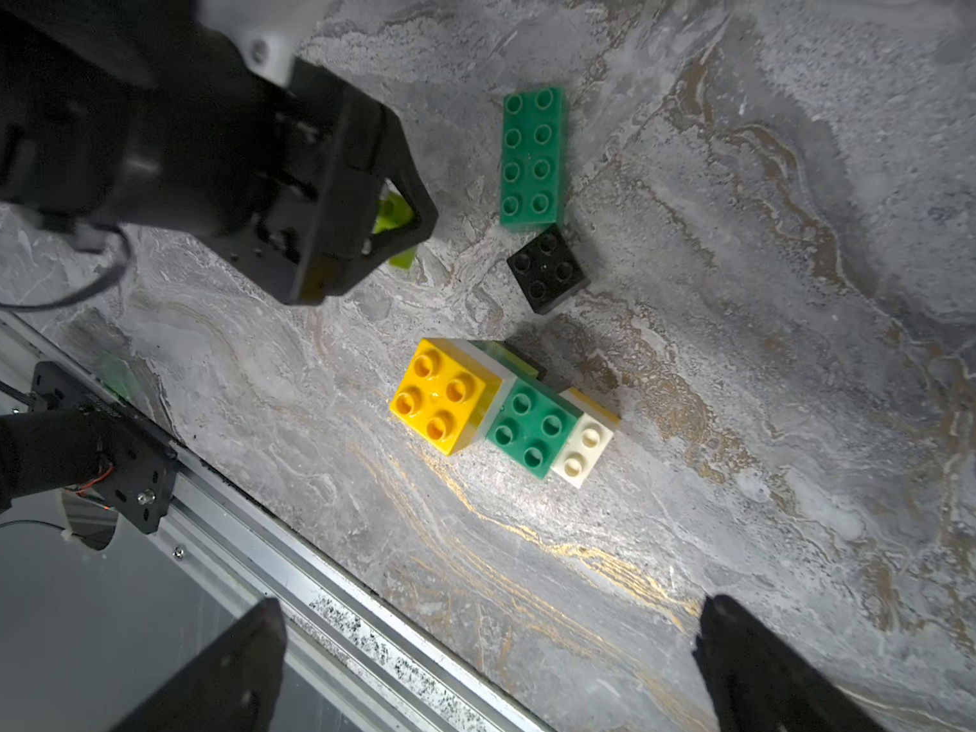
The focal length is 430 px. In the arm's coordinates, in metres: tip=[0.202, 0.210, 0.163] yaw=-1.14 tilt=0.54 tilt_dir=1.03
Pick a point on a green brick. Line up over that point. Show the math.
Green brick: at (532, 126)
Where the gripper would land: (581, 485)
Offset right in the picture: about -0.029 m
Offset up in the picture: about 0.171 m
Picture right, in the arm's axes = (cos(yaw), sin(yaw)) = (cos(-1.14), sin(-1.14)) = (0.418, -0.909)
Picture up, in the arm's axes = (-sin(yaw), cos(yaw)) = (0.909, 0.418)
Move = offset right * picture right + offset up * picture up = -0.029 * (0.418, -0.909) + 0.171 * (0.909, 0.418) = (0.143, 0.098) m
Target = tip + move = (0.202, 0.210) + (0.143, 0.098) = (0.345, 0.308) m
Distance to move = sqrt(0.143^2 + 0.098^2) = 0.173 m
Lined up before the move (within 0.02 m)? 0.173 >= 0.02, so no
